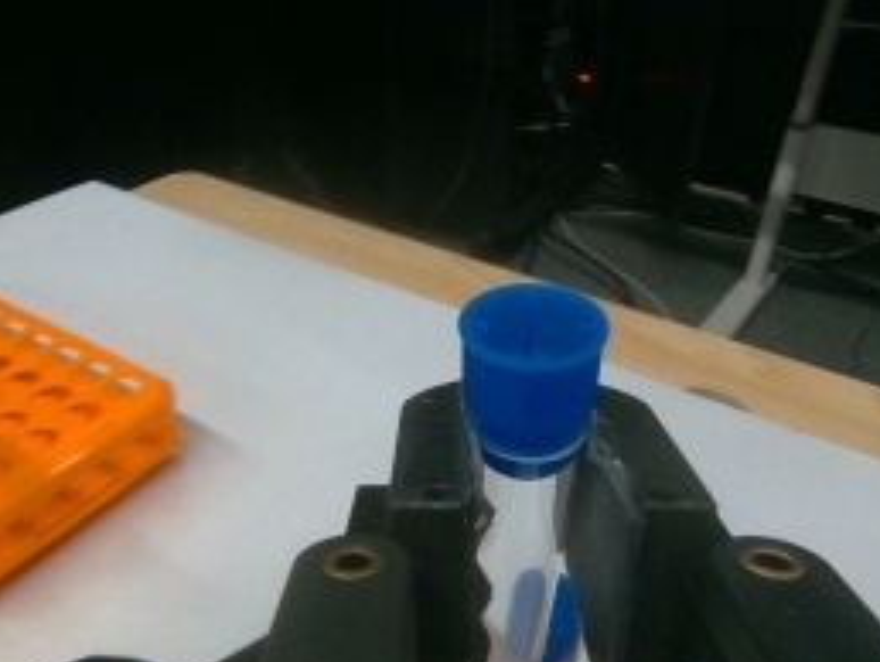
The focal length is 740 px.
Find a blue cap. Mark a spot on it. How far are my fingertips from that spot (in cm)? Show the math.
Where the fingertips would meet: at (503, 451), depth ≈ 11.2 cm
Blue cap: at (530, 325), depth ≈ 7.5 cm
Forward = object depth - fingertip depth = 7.5 - 11.2 = -3.7 cm
Right of the fingertips ≈ 0.0 cm
Down from the fingertips ≈ -1.5 cm
Straight-line distance = √(forward² + right² + down²) = √((-3.7)² + 0.0² + (-1.5)²) = 4.0 cm
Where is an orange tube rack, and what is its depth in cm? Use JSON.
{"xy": [46, 418], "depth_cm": 32.4}
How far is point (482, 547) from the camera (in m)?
0.088
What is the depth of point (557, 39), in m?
1.907
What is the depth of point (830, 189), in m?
1.562
